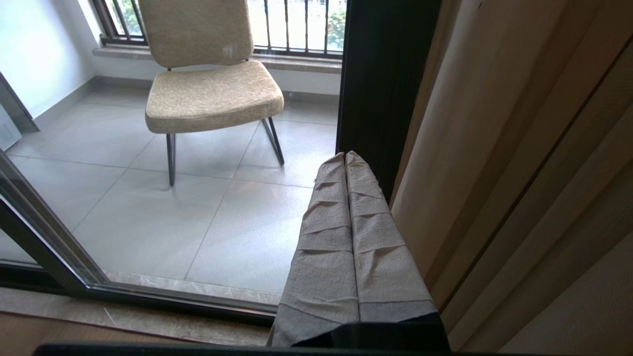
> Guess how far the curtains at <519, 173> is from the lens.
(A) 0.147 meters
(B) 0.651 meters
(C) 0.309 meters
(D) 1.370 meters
C
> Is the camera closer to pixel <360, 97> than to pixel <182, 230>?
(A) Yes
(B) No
A
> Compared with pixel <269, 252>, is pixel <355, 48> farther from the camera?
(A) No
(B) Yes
A
